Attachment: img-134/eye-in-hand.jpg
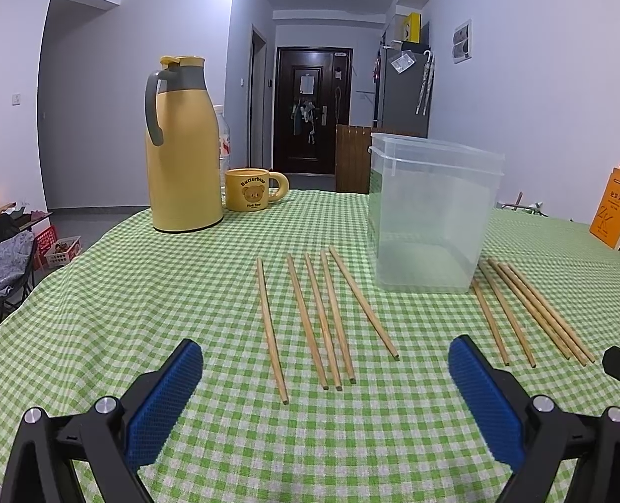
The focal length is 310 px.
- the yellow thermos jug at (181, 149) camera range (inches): 18.0
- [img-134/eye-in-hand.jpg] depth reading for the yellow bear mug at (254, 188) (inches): 24.1
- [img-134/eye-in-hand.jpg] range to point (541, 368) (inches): 8.8
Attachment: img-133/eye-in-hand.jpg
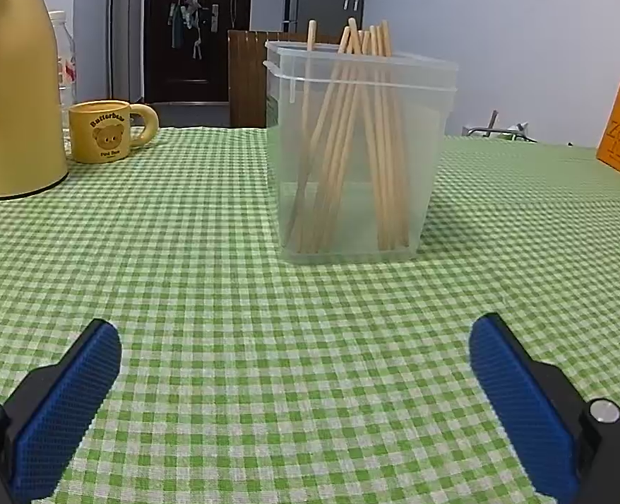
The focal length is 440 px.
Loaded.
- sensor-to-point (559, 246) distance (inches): 17.1
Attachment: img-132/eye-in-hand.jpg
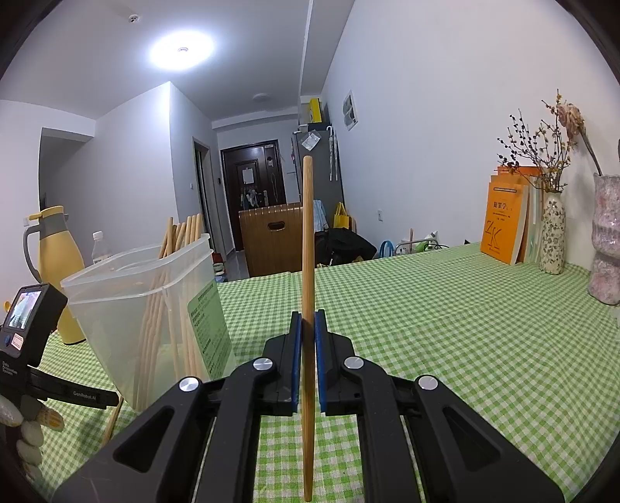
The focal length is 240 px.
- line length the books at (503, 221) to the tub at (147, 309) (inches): 29.1
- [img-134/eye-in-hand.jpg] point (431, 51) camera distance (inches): 100.5
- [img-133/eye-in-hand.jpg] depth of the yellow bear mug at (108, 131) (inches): 21.7
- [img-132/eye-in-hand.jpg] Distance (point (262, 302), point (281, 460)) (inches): 13.9
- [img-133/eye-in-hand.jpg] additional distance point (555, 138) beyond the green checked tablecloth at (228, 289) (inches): 33.4
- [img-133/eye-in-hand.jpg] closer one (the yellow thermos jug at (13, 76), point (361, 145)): point (361, 145)
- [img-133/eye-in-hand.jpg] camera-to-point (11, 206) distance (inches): 16.5
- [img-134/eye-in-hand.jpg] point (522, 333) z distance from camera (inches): 10.8
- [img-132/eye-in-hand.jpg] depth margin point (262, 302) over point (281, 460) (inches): 13.2
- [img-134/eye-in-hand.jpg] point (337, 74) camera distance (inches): 166.3
